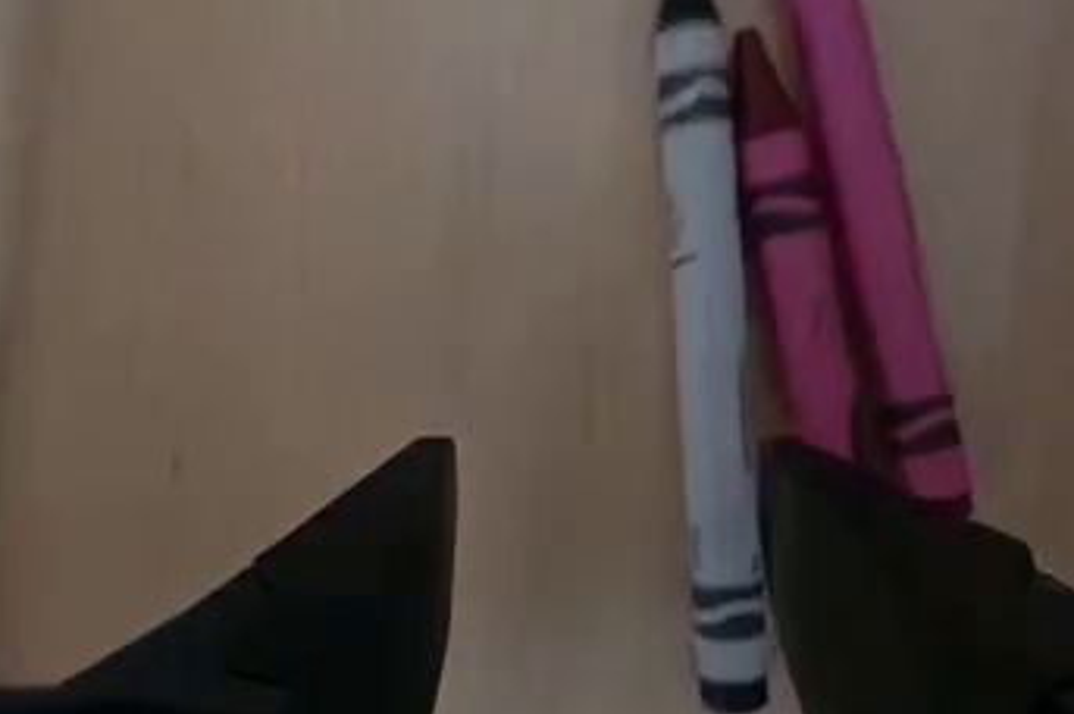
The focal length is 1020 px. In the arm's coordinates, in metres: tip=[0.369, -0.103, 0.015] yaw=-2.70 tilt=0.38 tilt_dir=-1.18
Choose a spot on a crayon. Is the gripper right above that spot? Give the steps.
Crayon: at (690, 45)
Spot straight below the gripper: (614, 476)
Error right in the picture: about 0.008 m
Error up in the picture: about 0.050 m
Picture right, in the arm's axes = (cos(yaw), sin(yaw)) = (cos(-2.70), sin(-2.70)) = (-0.904, -0.427)
Picture up, in the arm's axes = (-sin(yaw), cos(yaw)) = (0.427, -0.904)
Move = error right * picture right + error up * picture up = 0.008 * (-0.904, -0.427) + 0.050 * (0.427, -0.904) = (0.014, -0.049) m
Goal = tip + move = (0.369, -0.103) + (0.014, -0.049) = (0.383, -0.152) m
Distance to move = sqrt(0.014^2 + (-0.049)^2) = 0.051 m
Lined up (within 0.02 m)? 0.051 >= 0.02, so no
